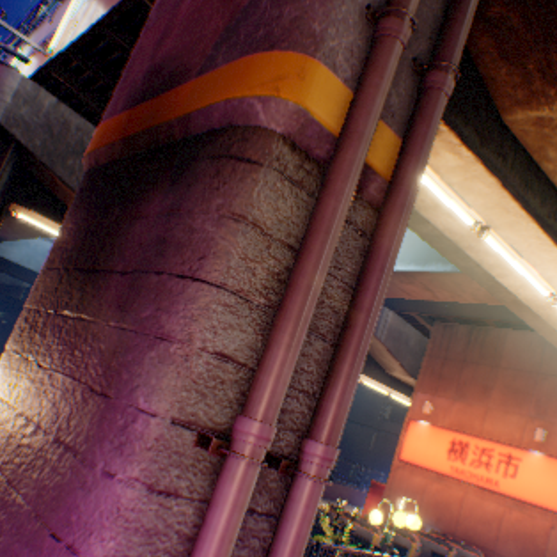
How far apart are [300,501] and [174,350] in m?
1.14

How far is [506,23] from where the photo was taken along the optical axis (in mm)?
5606

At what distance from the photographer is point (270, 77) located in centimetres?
354

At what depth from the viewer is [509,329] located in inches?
811

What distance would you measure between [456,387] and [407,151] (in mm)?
18937

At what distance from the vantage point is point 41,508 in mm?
3344

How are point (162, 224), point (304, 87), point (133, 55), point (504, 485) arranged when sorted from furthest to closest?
point (504, 485) → point (133, 55) → point (162, 224) → point (304, 87)

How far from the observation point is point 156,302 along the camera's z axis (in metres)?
3.39

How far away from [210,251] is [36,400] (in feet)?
6.14

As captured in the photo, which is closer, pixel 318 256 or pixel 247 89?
pixel 318 256

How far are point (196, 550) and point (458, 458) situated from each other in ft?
61.7

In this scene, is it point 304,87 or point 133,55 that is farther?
point 133,55

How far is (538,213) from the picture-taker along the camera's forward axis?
23.6 ft

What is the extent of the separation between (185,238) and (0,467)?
7.32 ft

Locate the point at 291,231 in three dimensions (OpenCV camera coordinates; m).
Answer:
(0.08, -0.29, 3.59)

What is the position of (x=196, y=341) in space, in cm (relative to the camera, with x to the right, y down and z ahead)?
(-47, 36, 319)

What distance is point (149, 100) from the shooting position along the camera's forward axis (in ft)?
15.8

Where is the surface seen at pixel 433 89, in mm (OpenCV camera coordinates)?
(1058, -1278, 3922)

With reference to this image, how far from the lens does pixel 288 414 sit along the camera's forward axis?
360 cm

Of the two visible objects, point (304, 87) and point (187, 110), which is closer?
point (304, 87)

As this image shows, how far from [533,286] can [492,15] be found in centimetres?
486

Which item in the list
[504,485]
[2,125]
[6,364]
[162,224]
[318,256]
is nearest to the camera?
[318,256]

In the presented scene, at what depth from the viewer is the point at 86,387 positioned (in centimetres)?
358
